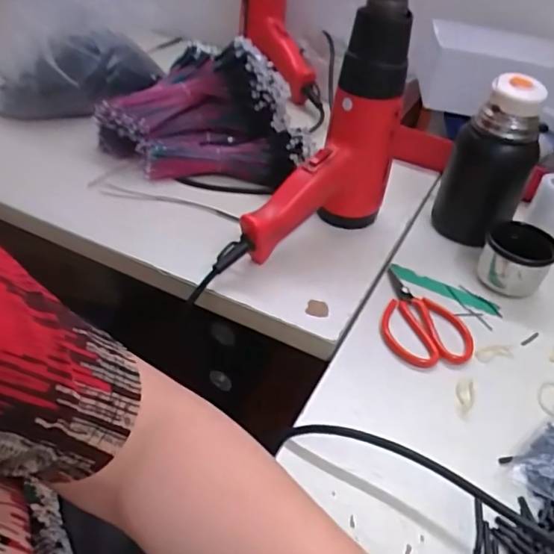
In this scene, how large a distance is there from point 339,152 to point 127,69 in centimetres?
37.8

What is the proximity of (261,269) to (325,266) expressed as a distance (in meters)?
0.07

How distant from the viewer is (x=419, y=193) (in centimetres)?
71.1

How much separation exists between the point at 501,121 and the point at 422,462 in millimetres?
349

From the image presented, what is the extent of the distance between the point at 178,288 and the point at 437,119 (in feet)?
1.40

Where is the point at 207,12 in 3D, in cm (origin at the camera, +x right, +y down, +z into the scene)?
(-12.5, -47.8, 100.0)

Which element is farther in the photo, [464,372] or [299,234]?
[299,234]

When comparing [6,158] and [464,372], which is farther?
[6,158]

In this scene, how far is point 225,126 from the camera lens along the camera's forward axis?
2.260 ft

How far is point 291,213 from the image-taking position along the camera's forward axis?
1.760 feet

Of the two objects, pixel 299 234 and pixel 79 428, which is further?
pixel 299 234

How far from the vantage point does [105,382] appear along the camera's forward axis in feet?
0.99

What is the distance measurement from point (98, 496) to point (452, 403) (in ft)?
0.91

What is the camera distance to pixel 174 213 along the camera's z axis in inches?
25.03

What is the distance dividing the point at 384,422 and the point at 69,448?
24.0 centimetres

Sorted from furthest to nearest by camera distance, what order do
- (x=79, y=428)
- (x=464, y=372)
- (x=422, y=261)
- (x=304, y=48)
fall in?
(x=304, y=48), (x=422, y=261), (x=464, y=372), (x=79, y=428)

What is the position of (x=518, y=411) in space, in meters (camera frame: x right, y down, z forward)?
(0.192, 0.107, 0.440)

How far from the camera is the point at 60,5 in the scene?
72.7 centimetres

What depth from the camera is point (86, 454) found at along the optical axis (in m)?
0.30

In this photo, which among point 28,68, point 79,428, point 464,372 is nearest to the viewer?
point 79,428

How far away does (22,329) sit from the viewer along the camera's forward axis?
0.27 meters

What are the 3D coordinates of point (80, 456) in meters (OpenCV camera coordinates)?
(-0.105, 0.096, 0.296)

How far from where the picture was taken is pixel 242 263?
0.55m
